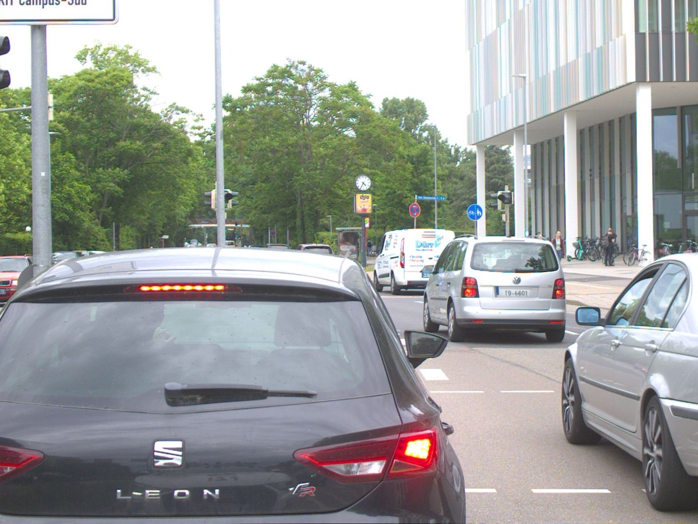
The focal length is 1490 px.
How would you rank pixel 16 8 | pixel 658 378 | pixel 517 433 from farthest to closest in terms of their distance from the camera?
1. pixel 16 8
2. pixel 517 433
3. pixel 658 378

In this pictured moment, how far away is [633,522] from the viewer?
8.09m

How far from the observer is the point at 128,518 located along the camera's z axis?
4.00 meters

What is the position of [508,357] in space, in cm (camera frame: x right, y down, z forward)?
(208, 124, 1949)

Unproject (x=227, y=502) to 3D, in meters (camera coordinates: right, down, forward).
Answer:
(-0.33, 0.66, 4.10)

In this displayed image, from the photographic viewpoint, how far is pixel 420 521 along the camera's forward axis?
4221 mm

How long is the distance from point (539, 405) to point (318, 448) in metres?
9.84

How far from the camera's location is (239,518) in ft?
13.3

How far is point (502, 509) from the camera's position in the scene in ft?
27.4

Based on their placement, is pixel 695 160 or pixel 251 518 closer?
pixel 251 518

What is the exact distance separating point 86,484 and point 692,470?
12.9 ft

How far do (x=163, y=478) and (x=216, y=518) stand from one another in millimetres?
187

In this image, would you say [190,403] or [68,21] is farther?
[68,21]

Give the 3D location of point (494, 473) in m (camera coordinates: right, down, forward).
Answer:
(0.94, 1.36, 9.68)

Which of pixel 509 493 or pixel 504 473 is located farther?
pixel 504 473

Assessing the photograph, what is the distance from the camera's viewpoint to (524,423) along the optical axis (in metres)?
12.2

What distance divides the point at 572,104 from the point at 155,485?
7750 centimetres

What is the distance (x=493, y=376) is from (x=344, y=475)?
1283cm

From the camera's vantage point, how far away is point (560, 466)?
32.9 feet

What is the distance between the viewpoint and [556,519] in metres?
8.09

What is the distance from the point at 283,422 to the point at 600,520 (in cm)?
436

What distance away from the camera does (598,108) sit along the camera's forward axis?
8001 cm

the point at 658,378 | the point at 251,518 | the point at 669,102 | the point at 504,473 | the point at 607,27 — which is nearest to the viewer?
the point at 251,518
